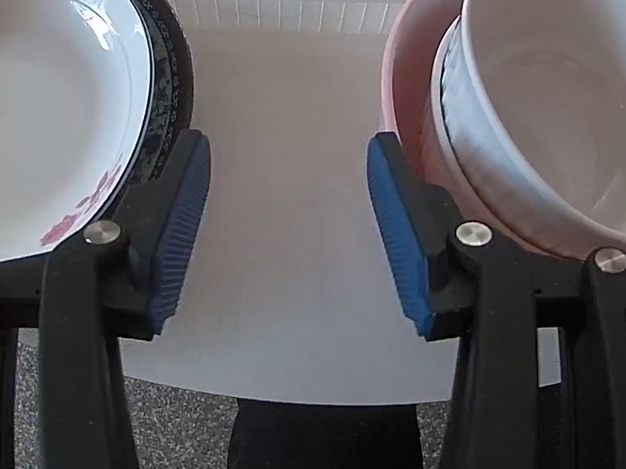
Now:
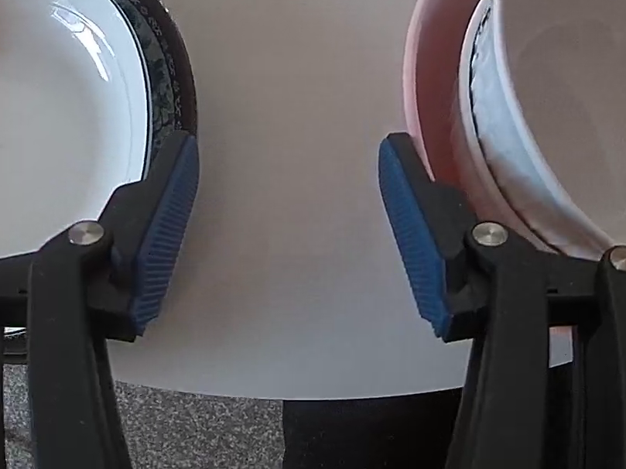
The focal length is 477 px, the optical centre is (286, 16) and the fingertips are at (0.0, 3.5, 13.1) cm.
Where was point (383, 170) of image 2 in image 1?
[371, 168]
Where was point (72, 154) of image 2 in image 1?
[66, 129]
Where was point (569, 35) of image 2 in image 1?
[534, 61]
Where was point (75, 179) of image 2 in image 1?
[67, 151]
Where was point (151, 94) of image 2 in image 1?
[153, 86]
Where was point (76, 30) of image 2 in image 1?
[89, 21]
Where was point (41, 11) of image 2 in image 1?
[58, 0]
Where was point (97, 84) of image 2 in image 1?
[101, 70]
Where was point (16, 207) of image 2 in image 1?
[7, 170]
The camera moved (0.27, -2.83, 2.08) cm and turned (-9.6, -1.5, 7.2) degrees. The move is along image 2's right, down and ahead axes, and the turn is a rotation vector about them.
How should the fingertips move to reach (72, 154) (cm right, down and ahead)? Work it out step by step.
Match in image 1: (66, 129)
Lens distortion: large, but it mostly cancels out here
With the camera's turn undone = (66, 129) rotated by (9.6, 1.5, -7.2) degrees = (97, 71)
Shift in y = 71 - 154 = -83 px
Pixels from centre = 71 - 16 = 55 px
Depth = (focal length * move down - pixels from centre * move ahead) / shift = (477 * (-2.83) - 55 * 2.08) / (-83) = (-1349.91 - 114.4) / (-83) = -1464.31 / (-83) = 17.6 cm
Right of the camera ≈ -8.8 cm
Down from the camera ≈ 5.7 cm
From the fingertips = (right, down, depth) - fingertips = (-8.8, 5.7, 17.6) - (0.0, 3.5, 13.1) = (-8.8, 2.2, 4.5) cm
Between the fingers? no
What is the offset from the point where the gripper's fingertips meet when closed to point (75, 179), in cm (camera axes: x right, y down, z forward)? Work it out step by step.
Match in image 1: (67, 151)
Lens distortion: large, but it mostly cancels out here
With the camera's turn undone = (67, 151) rotated by (9.6, 1.5, -7.2) degrees = (102, 91)
Shift in y = 91 - 179 = -88 px
Pixels from centre = 91 - 16 = 75 px
Depth = (focal length * move down - pixels from centre * move ahead) / shift = (477 * (-2.83) - 75 * 2.08) / (-88) = (-1349.91 - 156) / (-88) = -1505.91 / (-88) = 17.1 cm
Right of the camera ≈ -8.6 cm
Down from the camera ≈ 6.6 cm
From the fingertips = (right, down, depth) - fingertips = (-8.6, 6.6, 17.1) - (0.0, 3.5, 13.1) = (-8.6, 3.1, 4.0) cm
Between the fingers? no
